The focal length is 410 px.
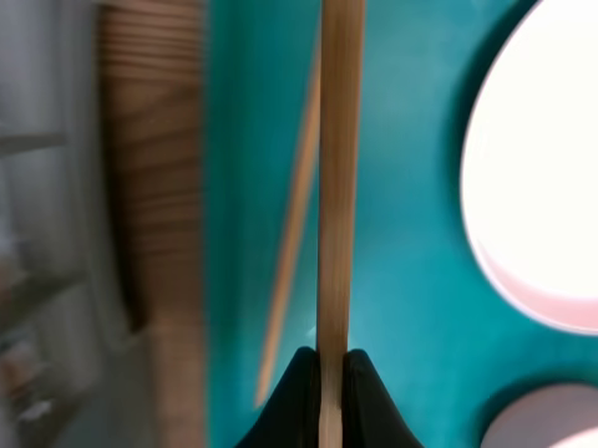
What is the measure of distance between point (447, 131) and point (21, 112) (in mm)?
169

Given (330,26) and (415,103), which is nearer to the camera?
(330,26)

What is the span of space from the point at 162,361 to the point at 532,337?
218 mm

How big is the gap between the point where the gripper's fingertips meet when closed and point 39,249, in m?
0.114

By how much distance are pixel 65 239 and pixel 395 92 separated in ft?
0.495

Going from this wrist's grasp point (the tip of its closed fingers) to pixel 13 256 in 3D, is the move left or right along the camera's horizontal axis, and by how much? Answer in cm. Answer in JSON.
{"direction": "left", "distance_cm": 10.0}

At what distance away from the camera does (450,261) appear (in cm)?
21.3

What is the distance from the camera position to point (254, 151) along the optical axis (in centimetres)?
19.7

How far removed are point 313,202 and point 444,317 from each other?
10.1 cm

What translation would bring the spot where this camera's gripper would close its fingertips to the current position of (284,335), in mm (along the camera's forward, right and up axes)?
(134, -14, -29)

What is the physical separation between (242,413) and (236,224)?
12.2cm

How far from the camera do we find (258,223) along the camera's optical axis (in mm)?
208

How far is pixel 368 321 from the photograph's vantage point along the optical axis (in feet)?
0.741

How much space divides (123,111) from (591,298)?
0.260m

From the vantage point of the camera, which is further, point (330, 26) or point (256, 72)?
point (256, 72)

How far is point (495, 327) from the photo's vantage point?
226mm

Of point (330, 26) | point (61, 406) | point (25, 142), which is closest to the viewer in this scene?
point (330, 26)

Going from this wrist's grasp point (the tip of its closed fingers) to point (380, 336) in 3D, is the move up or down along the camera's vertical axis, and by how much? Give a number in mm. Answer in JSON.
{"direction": "down", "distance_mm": 31}

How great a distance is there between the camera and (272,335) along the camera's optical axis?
0.229 meters

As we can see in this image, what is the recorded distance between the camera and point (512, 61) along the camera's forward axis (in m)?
0.166

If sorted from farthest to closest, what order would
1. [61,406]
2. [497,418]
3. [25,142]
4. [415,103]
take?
[497,418]
[415,103]
[61,406]
[25,142]

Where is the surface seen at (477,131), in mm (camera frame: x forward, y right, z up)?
(176, 81, 42)

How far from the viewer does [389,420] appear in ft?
0.200

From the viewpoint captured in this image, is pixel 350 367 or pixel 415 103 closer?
pixel 350 367

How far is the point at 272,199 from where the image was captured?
204 mm

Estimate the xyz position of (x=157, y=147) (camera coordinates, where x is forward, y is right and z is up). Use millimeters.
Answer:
(199, -67, 37)

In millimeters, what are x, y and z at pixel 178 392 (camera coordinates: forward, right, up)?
(247, -71, -101)
